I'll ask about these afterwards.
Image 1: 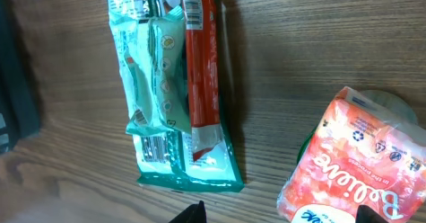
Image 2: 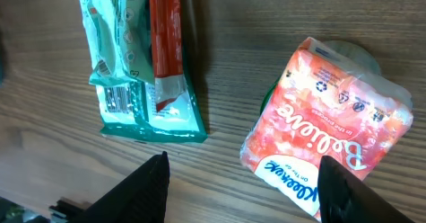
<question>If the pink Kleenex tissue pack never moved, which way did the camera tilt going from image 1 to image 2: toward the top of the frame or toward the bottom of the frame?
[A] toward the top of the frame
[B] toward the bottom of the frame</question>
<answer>B</answer>
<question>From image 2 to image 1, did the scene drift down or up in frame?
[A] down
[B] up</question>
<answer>A</answer>
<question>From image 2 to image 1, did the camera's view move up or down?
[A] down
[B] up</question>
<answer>B</answer>
